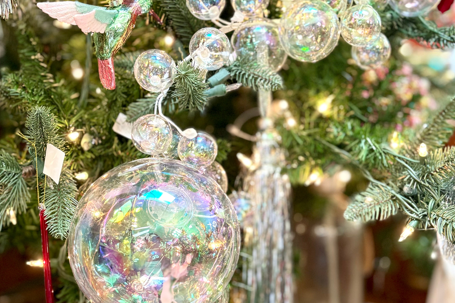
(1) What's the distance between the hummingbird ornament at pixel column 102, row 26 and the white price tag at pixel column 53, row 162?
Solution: That's roughly 0.103 meters.
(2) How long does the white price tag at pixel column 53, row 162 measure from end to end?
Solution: Estimated 0.026 meters.
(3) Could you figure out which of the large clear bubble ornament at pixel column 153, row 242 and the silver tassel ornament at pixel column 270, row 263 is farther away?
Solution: The silver tassel ornament is more distant.
